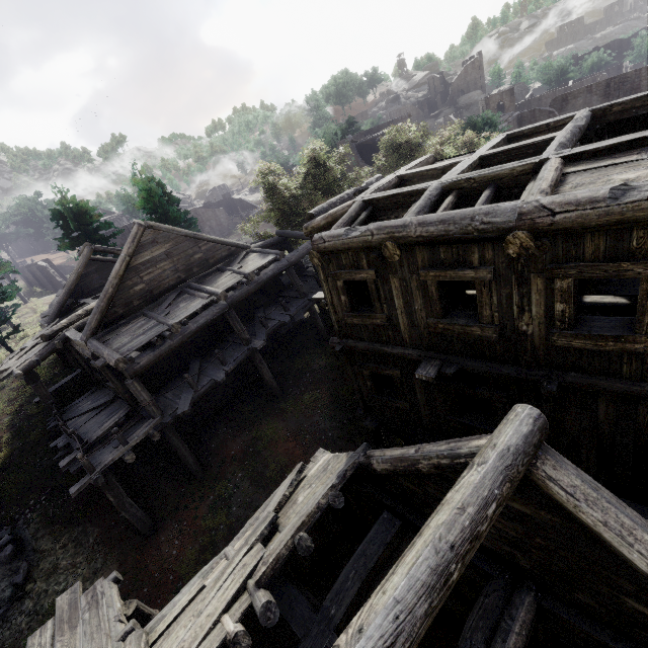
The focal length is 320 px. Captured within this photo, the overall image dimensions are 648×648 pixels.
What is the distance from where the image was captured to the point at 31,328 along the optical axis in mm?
31594

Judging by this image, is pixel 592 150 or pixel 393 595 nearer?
pixel 393 595

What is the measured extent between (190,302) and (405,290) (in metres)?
9.97

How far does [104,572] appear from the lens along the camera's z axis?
11109 mm

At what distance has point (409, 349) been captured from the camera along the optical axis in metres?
7.59

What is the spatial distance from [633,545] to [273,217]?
19116 millimetres

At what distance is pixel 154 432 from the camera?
11.4 metres

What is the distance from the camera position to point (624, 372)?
4.98 metres

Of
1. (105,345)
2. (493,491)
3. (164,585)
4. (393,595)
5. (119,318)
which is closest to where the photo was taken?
(393,595)

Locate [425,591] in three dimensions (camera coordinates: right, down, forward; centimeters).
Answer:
(80, 211, 256)

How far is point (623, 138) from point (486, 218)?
272cm

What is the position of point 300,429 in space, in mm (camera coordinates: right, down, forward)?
(-1032, 4587, 14047)

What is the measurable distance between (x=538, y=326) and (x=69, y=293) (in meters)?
23.2

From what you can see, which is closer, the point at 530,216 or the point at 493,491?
the point at 493,491

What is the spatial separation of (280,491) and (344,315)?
14.2ft

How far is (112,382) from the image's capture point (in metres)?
12.6

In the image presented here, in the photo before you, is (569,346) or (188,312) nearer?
(569,346)

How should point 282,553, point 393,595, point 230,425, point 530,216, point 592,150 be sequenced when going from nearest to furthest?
point 393,595 < point 530,216 < point 282,553 < point 592,150 < point 230,425

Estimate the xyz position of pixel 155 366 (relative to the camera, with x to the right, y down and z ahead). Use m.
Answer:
(-7.18, 1.79, 13.80)

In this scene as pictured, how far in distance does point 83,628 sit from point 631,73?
70.7 meters

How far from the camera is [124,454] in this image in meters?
10.9

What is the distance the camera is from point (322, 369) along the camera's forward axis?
1644 centimetres

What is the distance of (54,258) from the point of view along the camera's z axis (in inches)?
2822
